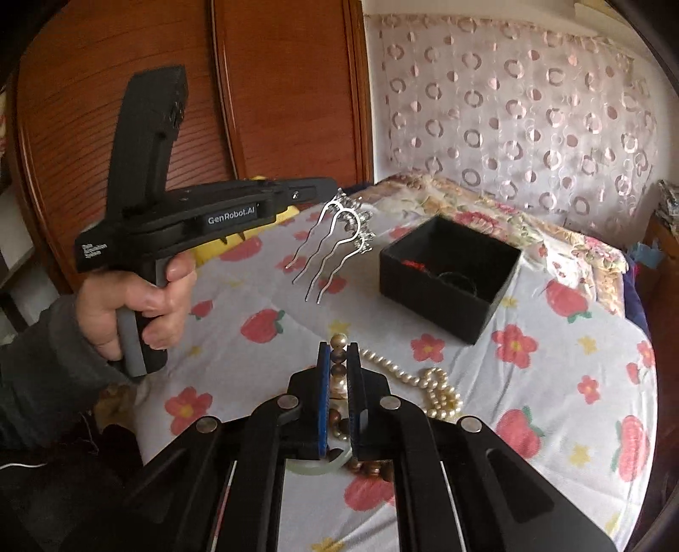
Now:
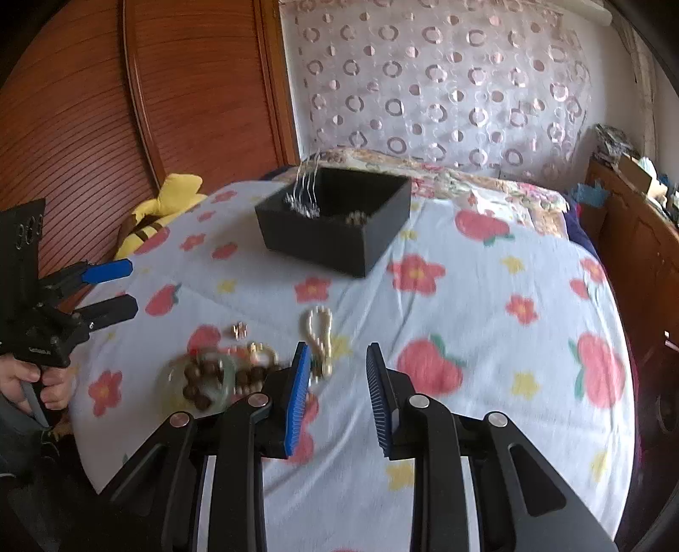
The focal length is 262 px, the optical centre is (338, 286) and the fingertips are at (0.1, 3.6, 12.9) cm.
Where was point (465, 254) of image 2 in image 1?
[553, 330]
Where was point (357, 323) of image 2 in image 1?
[467, 388]
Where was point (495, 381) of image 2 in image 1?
[561, 450]
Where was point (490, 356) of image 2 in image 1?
[561, 429]
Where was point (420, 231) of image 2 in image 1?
[519, 299]
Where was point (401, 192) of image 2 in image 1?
[514, 268]
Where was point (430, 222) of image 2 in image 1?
[526, 290]
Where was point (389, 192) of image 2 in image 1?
[508, 267]
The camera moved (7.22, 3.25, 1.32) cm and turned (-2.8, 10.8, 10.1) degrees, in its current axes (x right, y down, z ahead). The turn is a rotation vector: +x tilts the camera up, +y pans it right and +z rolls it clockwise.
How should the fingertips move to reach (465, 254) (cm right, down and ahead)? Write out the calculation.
Match in image 1: (553, 330)
Lens distortion: too large to triangulate
Estimated depth ~ 25.5 cm
Right of the camera ~ 13.5 cm
Down from the camera ~ -3.3 cm
From the fingertips = (right, down, depth) - fingertips = (13.5, -3.3, 25.5) - (0.1, 3.6, 12.9) = (13.4, -6.9, 12.6) cm
Is that point where the fingertips would close? no
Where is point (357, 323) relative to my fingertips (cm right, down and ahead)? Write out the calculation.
Match in image 1: (467, 388)
Lens distortion: too large to triangulate
Estimated depth ~ 20.6 cm
Right of the camera = (x - centre x) * depth / focal length = (357 - 338) * 20.6 / 262 = 1.5 cm
Down from the camera = (y - centre y) * depth / focal length = (323 - 286) * 20.6 / 262 = 2.9 cm
From the fingertips = (right, down, depth) - fingertips = (1.5, 2.9, 20.6) - (0.1, 3.6, 12.9) = (1.4, -0.7, 7.7) cm
Is that point where the fingertips would close? no
